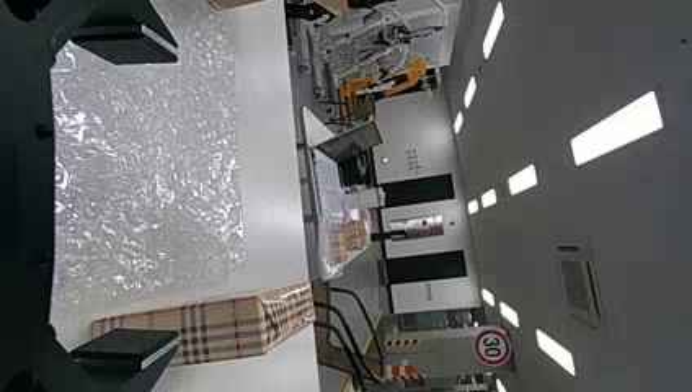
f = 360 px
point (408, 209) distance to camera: 10.47 meters
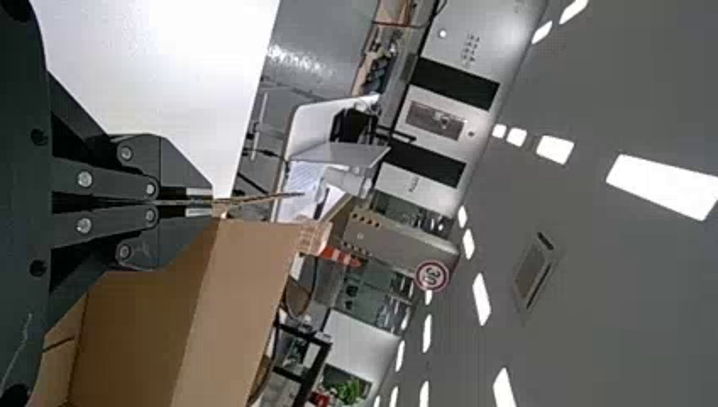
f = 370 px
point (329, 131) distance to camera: 1.36 meters
